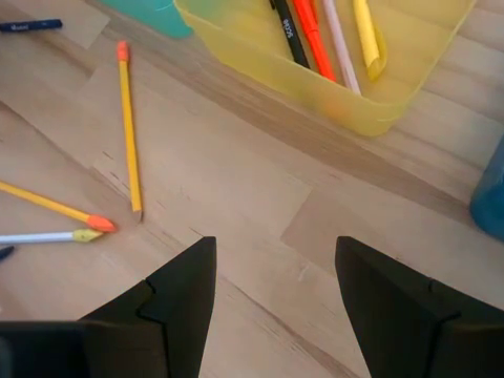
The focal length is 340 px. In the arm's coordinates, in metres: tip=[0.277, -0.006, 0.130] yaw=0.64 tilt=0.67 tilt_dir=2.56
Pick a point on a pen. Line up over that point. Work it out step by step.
Pen: at (1, 255)
Where the gripper would land: (316, 266)
Offset right in the image ≈ -0.272 m
Offset up in the image ≈ 0.009 m
Image right, in the arm's axes = (cos(yaw), sin(yaw)) = (cos(0.64), sin(0.64)) = (0.802, 0.597)
Image up, in the arm's axes = (-sin(yaw), cos(yaw)) = (-0.597, 0.802)
Move = offset right × image right + offset up × image up = -0.272 × (0.802, 0.597) + 0.009 × (-0.597, 0.802) = (-0.224, -0.155) m
Goal = tip + move = (0.277, -0.006) + (-0.224, -0.155) = (0.053, -0.161) m
Distance to move = √((-0.224)² + (-0.155)²) = 0.272 m
Lined up before moving (within 0.02 m)? 0.272 ≥ 0.02, so no
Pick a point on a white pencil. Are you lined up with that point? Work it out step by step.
White pencil: at (82, 235)
Where the gripper would land: (316, 266)
Offset right in the image ≈ -0.189 m
Offset up in the image ≈ 0.025 m
Image right, in the arm's axes = (cos(yaw), sin(yaw)) = (cos(0.64), sin(0.64)) = (0.802, 0.597)
Image up, in the arm's axes = (-sin(yaw), cos(yaw)) = (-0.597, 0.802)
Move = offset right × image right + offset up × image up = -0.189 × (0.802, 0.597) + 0.025 × (-0.597, 0.802) = (-0.167, -0.093) m
Goal = tip + move = (0.277, -0.006) + (-0.167, -0.093) = (0.110, -0.099) m
Distance to move = √((-0.167)² + (-0.093)²) = 0.191 m
Lined up (within 0.02 m)? 0.191 ≥ 0.02, so no
